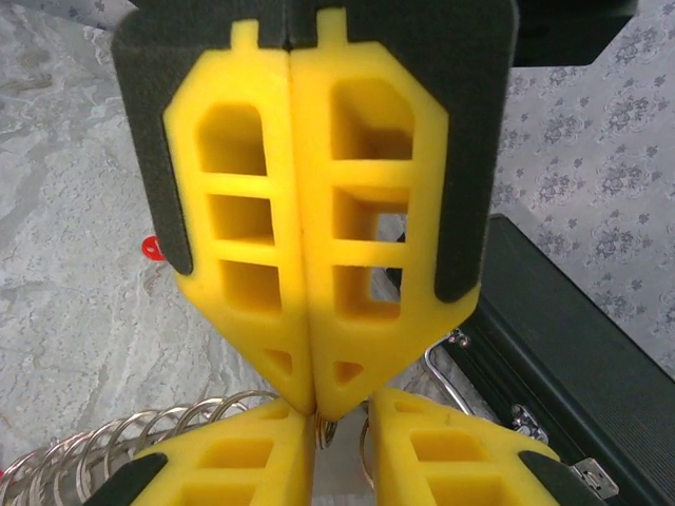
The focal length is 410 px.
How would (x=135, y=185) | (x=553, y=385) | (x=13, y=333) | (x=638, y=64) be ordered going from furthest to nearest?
(x=638, y=64) > (x=135, y=185) > (x=553, y=385) > (x=13, y=333)

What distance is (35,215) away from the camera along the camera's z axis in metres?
0.280

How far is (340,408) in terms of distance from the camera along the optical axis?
0.072 meters

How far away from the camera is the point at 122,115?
1.333 feet

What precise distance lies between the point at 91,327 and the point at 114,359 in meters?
0.026

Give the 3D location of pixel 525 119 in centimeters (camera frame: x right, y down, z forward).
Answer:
(29.7, -21.3, 65.0)

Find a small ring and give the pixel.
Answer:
(328,427)

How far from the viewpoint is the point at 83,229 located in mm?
291

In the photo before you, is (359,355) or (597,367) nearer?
(359,355)

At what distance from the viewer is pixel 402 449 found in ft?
0.213

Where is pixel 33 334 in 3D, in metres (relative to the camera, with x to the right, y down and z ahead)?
(-0.170, 0.045, 0.227)

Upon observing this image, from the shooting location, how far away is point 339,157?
0.054m

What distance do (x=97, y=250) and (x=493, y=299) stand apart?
0.314m

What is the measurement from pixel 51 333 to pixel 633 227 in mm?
637

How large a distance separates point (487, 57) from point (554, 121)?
67.6 centimetres

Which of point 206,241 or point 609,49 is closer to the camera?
point 206,241

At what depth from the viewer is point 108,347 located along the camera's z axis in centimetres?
24.2

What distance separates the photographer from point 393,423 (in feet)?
0.241
